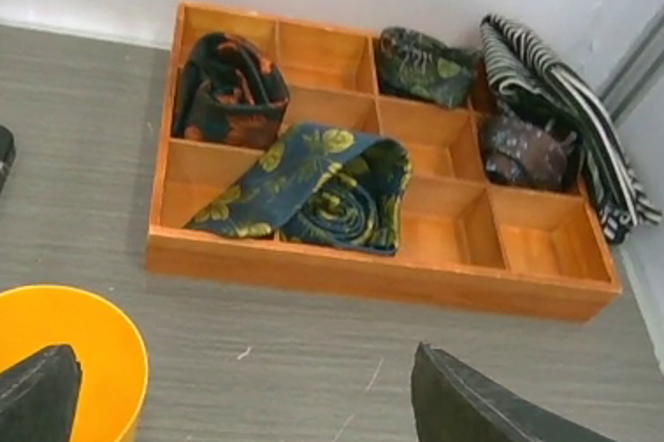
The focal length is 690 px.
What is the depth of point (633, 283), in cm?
58.8
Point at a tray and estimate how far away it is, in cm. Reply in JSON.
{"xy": [485, 246], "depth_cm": 52.6}
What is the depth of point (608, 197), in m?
0.544
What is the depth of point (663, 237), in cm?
62.1
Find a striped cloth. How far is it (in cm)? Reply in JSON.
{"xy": [536, 88], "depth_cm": 54.2}
